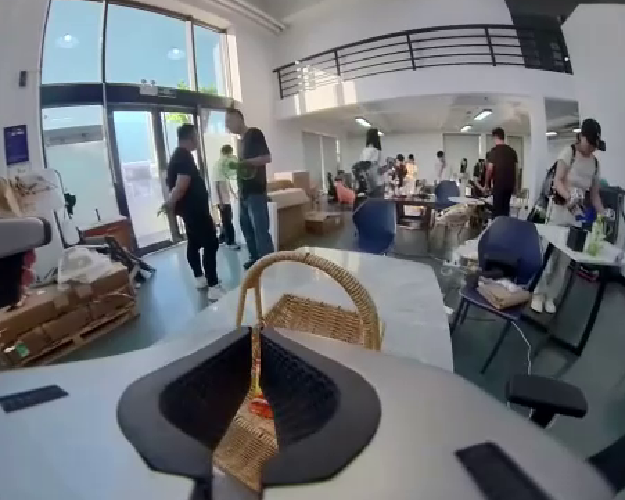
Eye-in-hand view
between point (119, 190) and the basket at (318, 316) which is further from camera Point (119, 190)
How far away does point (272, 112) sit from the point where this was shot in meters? Approx. 4.23 m
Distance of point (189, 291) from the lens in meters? Approx. 1.97 m
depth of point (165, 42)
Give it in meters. Approx. 1.94 m
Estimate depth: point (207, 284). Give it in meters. Approx. 2.03 m
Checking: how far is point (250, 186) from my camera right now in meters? Approx. 1.92 m
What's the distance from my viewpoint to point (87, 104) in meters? Approx. 1.34 m
